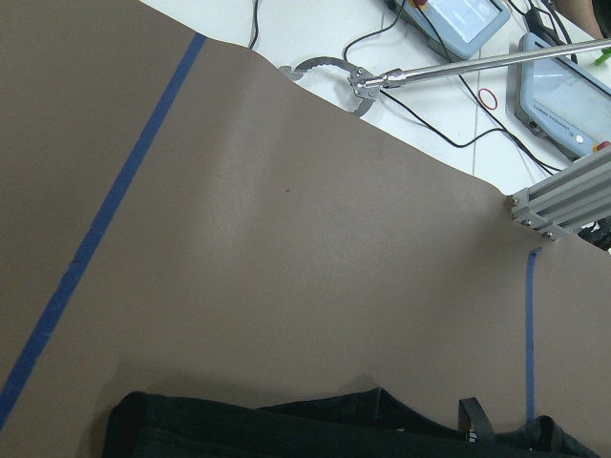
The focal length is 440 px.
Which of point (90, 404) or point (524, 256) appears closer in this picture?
point (90, 404)

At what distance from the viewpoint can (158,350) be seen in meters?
0.293

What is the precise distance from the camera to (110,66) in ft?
1.165

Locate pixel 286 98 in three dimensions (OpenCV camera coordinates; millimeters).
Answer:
(-18, -125, 419)

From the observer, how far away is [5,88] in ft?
1.033

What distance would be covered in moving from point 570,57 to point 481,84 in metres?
0.275

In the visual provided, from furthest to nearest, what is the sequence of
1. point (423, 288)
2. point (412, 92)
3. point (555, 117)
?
1. point (555, 117)
2. point (412, 92)
3. point (423, 288)

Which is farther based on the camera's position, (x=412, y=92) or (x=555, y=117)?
(x=555, y=117)

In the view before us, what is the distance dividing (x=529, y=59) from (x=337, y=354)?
0.658 metres

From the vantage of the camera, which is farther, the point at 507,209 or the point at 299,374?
the point at 507,209

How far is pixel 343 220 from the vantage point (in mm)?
394

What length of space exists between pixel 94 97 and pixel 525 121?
68.4 centimetres

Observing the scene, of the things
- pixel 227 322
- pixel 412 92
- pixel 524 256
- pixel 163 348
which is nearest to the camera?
pixel 163 348

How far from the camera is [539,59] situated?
81.0 centimetres

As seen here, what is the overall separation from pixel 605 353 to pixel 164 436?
455mm

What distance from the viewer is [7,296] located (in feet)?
0.881

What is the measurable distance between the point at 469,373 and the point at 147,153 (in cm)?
32.6

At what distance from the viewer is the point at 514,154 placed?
72.3 cm

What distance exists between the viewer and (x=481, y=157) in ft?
2.248

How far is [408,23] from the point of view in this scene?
2.390ft

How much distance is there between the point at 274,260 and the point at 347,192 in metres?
0.103

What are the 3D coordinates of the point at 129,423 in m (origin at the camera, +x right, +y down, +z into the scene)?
(-0.107, 0.116, 0.267)

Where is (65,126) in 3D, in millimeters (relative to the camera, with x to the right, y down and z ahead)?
(-175, -77, 322)
